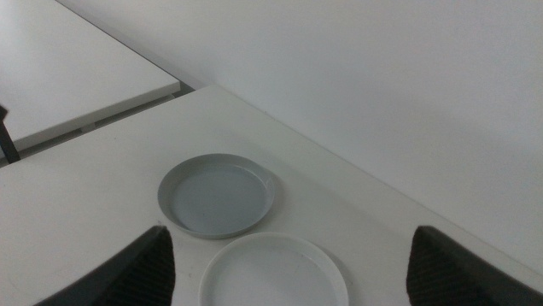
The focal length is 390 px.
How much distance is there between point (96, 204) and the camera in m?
0.600

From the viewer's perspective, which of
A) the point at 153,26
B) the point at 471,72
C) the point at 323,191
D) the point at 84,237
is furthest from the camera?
the point at 153,26

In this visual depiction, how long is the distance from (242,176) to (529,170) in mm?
417

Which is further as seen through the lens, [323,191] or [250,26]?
[250,26]

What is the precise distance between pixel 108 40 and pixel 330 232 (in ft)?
2.556

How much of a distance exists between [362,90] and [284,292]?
1.105ft

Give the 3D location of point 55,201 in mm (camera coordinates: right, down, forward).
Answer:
(-333, 75, 601)

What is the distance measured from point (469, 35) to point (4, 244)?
0.675 metres

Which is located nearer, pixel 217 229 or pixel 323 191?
pixel 217 229

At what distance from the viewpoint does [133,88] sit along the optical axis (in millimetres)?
849

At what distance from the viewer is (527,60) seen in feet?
1.469

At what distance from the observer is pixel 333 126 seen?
0.716 metres

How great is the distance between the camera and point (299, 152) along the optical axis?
72.6 centimetres

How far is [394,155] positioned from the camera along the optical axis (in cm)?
64.6

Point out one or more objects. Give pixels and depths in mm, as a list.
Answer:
- white bowl (273, 273): 529 mm
- grey bowl (218, 196): 628 mm

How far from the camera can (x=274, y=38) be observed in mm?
725

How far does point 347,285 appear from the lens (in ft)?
1.733

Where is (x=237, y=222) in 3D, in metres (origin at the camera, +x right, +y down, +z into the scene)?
(-0.052, 0.106, 0.591)
